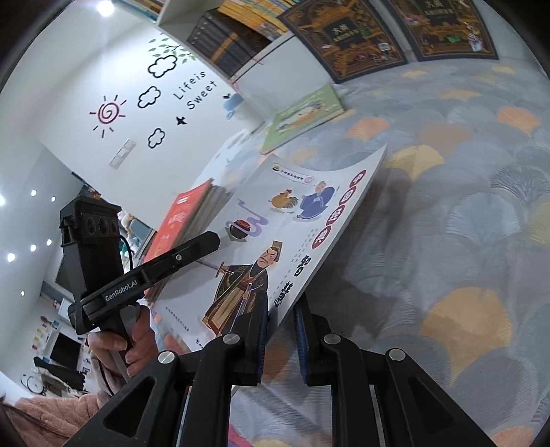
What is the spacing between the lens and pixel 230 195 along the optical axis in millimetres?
355

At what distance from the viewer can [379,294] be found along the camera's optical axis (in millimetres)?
118

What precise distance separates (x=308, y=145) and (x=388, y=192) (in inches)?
6.83

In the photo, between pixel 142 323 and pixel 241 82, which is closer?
pixel 142 323

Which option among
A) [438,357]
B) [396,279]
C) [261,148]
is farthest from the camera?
[261,148]

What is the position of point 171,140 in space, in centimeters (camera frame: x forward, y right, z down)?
(140.9, -86.2, -84.2)

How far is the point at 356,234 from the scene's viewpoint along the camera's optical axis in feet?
0.501

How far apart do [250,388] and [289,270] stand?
3.99 inches

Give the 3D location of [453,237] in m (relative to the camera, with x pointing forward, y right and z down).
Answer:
(0.098, 0.109, -0.004)

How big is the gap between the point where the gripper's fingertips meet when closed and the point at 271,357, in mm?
52

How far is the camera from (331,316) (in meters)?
0.132

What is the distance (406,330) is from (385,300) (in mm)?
24

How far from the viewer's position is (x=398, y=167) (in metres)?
0.154

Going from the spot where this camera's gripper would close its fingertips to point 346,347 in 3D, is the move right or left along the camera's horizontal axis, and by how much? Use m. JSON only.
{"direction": "right", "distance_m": 0.025}

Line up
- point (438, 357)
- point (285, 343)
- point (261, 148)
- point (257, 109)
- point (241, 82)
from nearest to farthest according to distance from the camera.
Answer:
point (438, 357), point (285, 343), point (261, 148), point (241, 82), point (257, 109)

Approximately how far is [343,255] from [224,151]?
2.380 feet

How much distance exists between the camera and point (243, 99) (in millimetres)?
539

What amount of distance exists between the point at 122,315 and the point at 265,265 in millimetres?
153

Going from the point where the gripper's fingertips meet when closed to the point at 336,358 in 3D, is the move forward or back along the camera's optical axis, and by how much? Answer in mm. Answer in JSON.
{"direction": "back", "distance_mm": 62}

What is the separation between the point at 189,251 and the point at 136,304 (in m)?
0.088

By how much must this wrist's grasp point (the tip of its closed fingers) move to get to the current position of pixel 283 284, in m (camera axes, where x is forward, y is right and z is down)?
(0.002, 0.003, -0.011)

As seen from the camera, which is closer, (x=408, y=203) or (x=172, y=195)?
(x=408, y=203)

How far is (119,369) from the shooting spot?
0.495ft

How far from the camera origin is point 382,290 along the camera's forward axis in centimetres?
11.8

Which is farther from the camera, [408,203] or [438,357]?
[408,203]

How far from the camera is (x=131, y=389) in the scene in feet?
0.149

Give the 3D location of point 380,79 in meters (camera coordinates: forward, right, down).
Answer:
(0.281, 0.200, -0.320)
